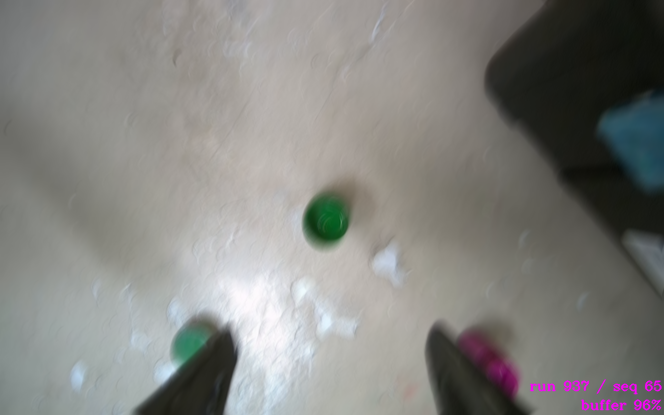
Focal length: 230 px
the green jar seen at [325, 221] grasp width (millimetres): 31
